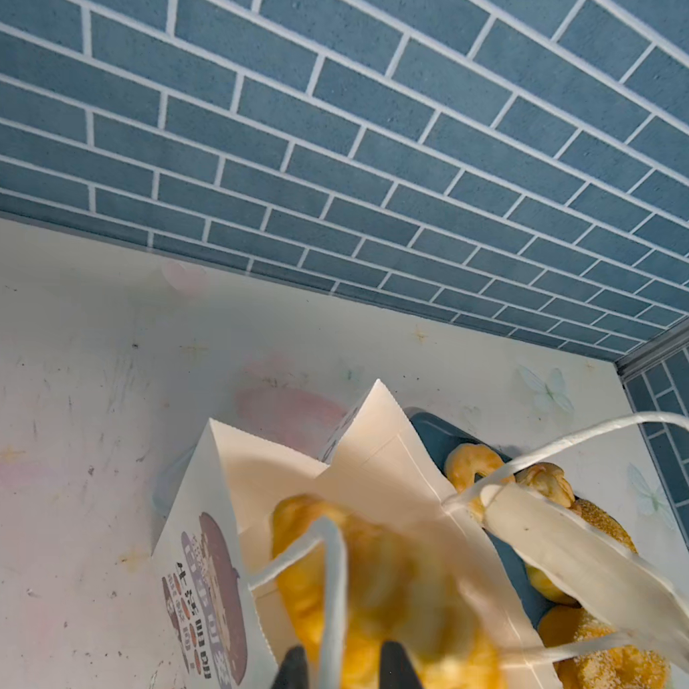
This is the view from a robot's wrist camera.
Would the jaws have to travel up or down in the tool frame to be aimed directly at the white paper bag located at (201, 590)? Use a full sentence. To aim directly at the white paper bag located at (201, 590), the end effector must shift, in its own frame, down.
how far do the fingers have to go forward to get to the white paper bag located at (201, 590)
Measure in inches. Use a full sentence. The remaining forward travel before the fingers are even with the white paper bag located at (201, 590) is 3.9 inches.
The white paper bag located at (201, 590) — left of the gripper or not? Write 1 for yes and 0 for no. 1
